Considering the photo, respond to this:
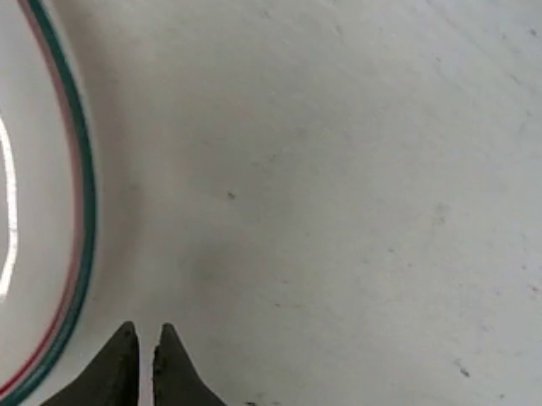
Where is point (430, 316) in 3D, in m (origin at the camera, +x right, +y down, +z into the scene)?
(0.044, 0.032, 0.191)

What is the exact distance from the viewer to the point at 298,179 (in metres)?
0.176

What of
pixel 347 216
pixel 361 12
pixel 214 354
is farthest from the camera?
pixel 214 354

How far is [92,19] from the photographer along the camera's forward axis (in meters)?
0.161

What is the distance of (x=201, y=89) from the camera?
16.7cm

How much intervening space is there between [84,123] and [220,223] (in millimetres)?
45

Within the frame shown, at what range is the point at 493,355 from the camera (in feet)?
0.640

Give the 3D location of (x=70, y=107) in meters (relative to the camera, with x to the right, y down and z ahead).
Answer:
(-0.050, -0.024, 0.164)

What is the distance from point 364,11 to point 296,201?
4.9 centimetres

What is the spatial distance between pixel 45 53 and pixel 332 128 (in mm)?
72

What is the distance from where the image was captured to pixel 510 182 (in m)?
0.174

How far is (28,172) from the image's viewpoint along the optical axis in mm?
167

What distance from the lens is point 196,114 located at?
17.0 centimetres

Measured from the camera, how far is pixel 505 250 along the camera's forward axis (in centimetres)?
18.1

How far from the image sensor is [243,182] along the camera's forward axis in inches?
6.96

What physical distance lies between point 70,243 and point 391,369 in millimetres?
100

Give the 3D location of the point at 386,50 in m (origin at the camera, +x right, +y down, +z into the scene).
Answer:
(0.026, -0.035, 0.162)

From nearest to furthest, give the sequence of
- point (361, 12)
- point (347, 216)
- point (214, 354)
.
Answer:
point (361, 12) → point (347, 216) → point (214, 354)

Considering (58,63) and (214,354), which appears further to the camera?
(214,354)

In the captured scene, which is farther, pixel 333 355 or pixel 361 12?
pixel 333 355

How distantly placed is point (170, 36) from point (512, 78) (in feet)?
0.260

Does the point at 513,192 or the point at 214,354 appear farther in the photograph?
the point at 214,354

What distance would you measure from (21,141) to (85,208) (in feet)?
0.079
